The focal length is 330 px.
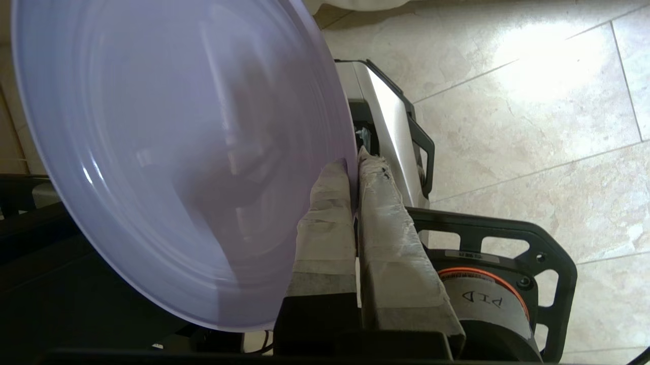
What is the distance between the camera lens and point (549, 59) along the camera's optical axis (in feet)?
2.792

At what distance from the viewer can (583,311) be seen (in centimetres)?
105.9

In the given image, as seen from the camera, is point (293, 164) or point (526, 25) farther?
point (526, 25)

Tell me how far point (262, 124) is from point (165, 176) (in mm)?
76

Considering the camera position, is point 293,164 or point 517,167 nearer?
point 293,164

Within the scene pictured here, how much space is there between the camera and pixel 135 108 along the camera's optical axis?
0.188 meters

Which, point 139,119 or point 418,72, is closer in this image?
point 139,119

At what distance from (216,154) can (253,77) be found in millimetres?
54

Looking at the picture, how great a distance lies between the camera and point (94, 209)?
19.5cm

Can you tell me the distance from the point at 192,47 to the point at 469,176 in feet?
3.283

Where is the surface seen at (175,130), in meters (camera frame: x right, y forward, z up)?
(-0.089, 0.192, 0.032)

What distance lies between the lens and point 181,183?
7.92 inches

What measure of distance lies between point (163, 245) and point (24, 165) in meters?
2.009

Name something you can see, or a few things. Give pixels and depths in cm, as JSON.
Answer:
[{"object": "pale lilac plate", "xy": [177, 152], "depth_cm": 19.6}]

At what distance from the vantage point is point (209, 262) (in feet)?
0.657

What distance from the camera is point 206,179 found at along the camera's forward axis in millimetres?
198

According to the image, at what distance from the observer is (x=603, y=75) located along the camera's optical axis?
826 millimetres

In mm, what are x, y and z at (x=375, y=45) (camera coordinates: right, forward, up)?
(145, 980, 422)
